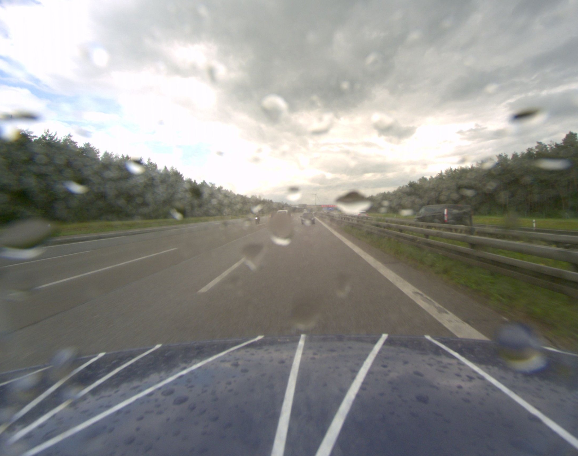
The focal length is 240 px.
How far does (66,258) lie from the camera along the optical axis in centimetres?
1021

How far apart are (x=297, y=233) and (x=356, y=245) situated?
761cm

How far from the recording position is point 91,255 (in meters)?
10.9

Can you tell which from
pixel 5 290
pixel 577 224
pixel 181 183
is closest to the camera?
pixel 5 290

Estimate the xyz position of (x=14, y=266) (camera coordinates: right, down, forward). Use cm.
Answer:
(-939, 128, 903)

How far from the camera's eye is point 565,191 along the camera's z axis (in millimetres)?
44182

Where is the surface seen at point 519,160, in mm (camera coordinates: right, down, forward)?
(52021, -15164, 50232)

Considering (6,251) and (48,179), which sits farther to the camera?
(48,179)

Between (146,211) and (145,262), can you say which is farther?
(146,211)

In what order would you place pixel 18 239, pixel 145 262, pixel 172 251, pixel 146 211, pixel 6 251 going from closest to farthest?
pixel 145 262, pixel 172 251, pixel 6 251, pixel 18 239, pixel 146 211

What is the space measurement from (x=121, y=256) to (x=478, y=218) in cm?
1661

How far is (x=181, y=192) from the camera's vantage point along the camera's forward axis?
61.8m

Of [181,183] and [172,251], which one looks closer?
[172,251]

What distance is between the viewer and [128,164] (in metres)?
55.3

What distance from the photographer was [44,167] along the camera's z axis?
105 ft

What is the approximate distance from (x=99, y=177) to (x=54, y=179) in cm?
1549

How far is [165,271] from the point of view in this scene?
7341 millimetres

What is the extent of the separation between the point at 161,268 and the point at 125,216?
4855 centimetres

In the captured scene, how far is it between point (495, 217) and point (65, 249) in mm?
21850

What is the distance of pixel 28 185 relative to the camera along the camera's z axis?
2958 cm

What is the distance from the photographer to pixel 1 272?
807 cm

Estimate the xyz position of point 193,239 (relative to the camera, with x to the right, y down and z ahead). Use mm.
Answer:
(-5955, 680, 15717)

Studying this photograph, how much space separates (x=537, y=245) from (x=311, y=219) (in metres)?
25.8
